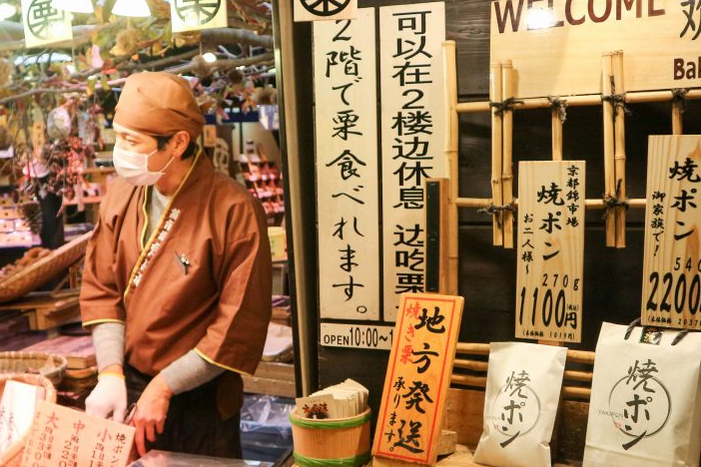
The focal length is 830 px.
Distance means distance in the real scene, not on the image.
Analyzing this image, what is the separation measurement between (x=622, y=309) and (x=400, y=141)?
852 millimetres

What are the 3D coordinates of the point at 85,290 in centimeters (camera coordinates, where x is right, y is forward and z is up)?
(-106, 323, -23)

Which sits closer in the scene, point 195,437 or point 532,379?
point 532,379

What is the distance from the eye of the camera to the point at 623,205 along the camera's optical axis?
2351mm

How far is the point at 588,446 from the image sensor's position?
2211mm

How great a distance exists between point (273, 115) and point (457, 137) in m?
6.72

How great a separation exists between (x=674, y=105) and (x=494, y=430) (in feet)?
3.26

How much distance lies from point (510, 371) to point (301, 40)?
1365 millimetres

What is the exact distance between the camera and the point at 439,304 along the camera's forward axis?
2.36m

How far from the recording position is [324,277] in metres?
2.86

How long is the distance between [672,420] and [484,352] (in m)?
0.59

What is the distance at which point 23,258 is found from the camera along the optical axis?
19.1 ft

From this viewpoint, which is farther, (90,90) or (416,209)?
(90,90)

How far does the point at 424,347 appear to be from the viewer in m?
2.34

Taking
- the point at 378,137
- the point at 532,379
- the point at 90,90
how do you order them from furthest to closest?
the point at 90,90 → the point at 378,137 → the point at 532,379

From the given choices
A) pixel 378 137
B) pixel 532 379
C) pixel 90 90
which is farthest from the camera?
pixel 90 90

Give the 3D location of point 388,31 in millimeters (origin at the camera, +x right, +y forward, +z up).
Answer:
(118, 2686, 641)

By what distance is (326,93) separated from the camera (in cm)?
276

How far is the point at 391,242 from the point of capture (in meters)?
2.77

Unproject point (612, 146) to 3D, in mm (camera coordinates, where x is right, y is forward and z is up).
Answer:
(706, 2344, 235)

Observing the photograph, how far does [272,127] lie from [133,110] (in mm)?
6779

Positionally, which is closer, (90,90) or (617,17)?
(617,17)

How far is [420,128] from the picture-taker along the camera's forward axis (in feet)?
8.86
